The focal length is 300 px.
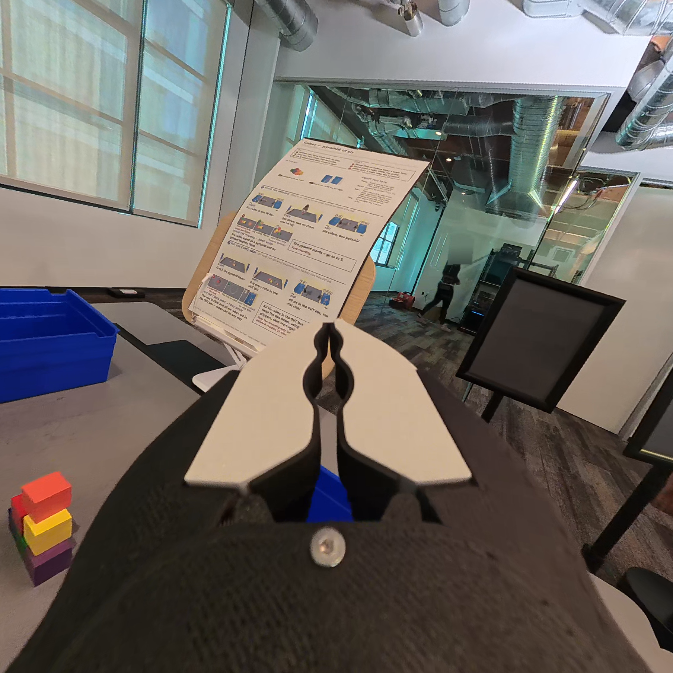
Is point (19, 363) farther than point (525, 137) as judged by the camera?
No

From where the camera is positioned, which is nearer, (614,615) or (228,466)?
(228,466)

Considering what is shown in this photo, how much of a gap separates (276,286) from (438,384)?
44.8 cm

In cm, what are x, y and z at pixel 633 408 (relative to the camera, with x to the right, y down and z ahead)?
(307.6, 75.1, 315.9)

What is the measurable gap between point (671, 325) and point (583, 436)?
1370mm

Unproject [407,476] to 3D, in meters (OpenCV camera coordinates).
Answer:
(0.015, 0.031, 0.065)

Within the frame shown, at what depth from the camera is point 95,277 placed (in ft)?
8.873

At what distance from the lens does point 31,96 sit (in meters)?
2.035

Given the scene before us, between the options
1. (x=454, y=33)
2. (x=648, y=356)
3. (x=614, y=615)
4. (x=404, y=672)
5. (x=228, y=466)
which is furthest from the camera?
(x=648, y=356)

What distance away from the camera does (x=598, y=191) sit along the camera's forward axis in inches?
127.69

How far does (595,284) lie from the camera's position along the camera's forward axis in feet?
10.419

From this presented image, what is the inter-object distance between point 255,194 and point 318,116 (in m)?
4.774

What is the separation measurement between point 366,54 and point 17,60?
8.271ft

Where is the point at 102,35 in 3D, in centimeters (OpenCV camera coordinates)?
(-175.0, -224.1, 222.1)

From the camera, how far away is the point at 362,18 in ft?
8.497

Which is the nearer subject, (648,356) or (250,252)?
(250,252)

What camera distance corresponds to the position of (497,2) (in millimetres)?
2151

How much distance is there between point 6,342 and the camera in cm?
38.3

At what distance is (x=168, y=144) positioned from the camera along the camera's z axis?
2868 millimetres

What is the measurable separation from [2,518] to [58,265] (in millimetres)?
3024

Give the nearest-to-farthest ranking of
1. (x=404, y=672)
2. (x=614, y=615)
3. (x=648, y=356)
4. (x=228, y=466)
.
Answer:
(x=404, y=672) → (x=228, y=466) → (x=614, y=615) → (x=648, y=356)

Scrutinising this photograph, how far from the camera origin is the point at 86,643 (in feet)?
0.130

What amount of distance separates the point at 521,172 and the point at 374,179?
5.520 metres
